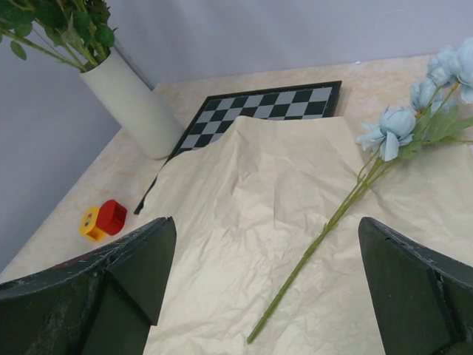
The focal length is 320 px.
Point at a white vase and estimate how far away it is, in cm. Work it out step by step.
Location: (134, 105)
Edge pixels: (99, 65), (173, 148)
Apparent span = sqrt((173 - 99)**2 + (148 - 65)**2) = 111 px
True span ~ 20.0 cm
Distance from the camera = focal length * true span / apparent span = 320 * 20.0 / 111 = 57.7 cm
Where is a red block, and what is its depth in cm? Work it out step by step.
Location: (112, 212)
Edge pixels: (103, 230), (119, 205)
Apparent span = sqrt((119 - 103)**2 + (230 - 205)**2) = 30 px
True span ~ 5.2 cm
Distance from the camera = focal length * true span / apparent span = 320 * 5.2 / 30 = 55.5 cm
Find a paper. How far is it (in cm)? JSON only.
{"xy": [252, 191], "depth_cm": 46.3}
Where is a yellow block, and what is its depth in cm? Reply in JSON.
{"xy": [89, 229], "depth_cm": 57.7}
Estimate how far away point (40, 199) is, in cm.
75.9
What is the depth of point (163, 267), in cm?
13.2
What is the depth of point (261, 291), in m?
0.40
